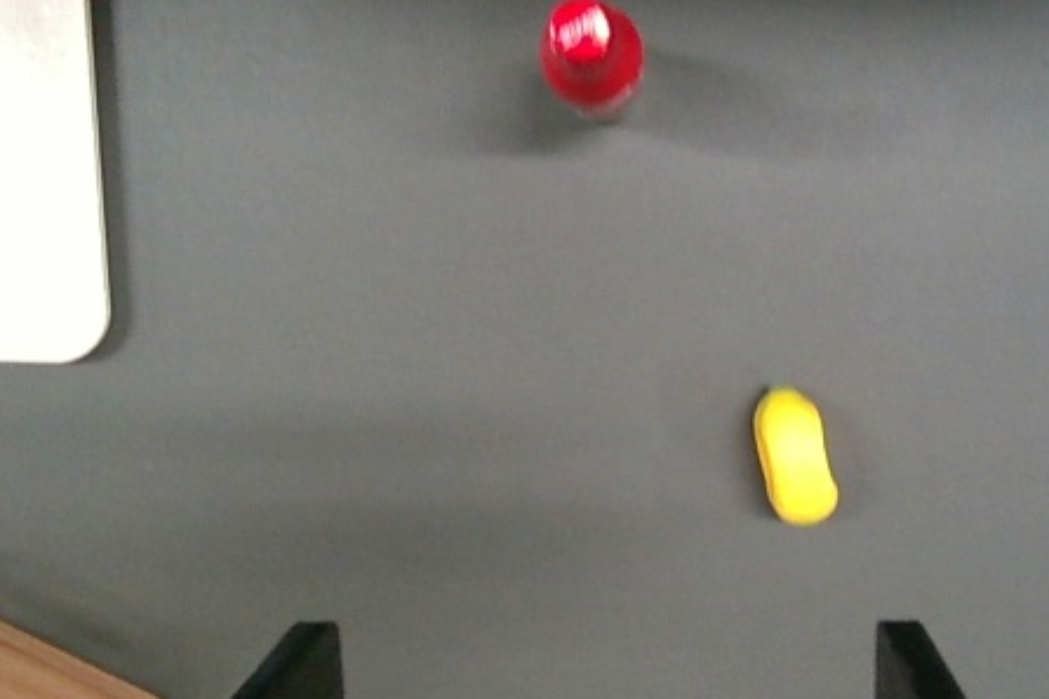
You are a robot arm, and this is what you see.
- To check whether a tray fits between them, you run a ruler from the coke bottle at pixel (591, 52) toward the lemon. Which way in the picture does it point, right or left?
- right
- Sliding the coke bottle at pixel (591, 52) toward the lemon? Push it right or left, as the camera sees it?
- right
